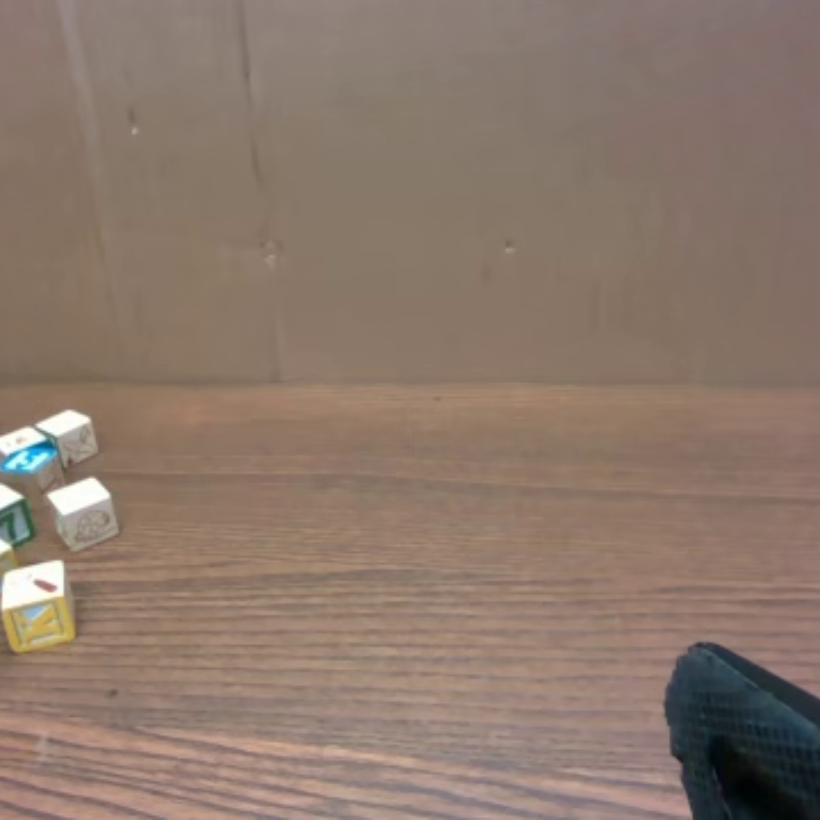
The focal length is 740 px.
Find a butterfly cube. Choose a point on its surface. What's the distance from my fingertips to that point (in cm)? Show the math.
Where the fingertips would meet: at (314, 678), depth: about 9.5 cm
Butterfly cube: at (87, 525), depth: about 44.5 cm
Forward = object depth - fingertip depth = 44.5 - 9.5 = 35.0 cm
Right of the fingertips: about -13.8 cm
Down from the fingertips: about 3.6 cm
Straight-line distance = sqrt(forward^2 + right^2 + down^2) = sqrt(35.0^2 + (-13.8)^2 + 3.6^2) = 37.8 cm
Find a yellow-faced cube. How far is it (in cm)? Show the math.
Pixel: (37, 611)
Edges: (28, 569), (46, 646)
Apparent size = sqrt((46 - 28)^2 + (646 - 569)^2) = 79 px
True size: about 4.0 cm
Depth = focal length * true size / apparent size = 740 * 4.0 / 79 = 37.5 cm
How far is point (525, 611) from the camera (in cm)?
36.8
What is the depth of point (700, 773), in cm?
8.9
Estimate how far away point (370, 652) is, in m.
0.352
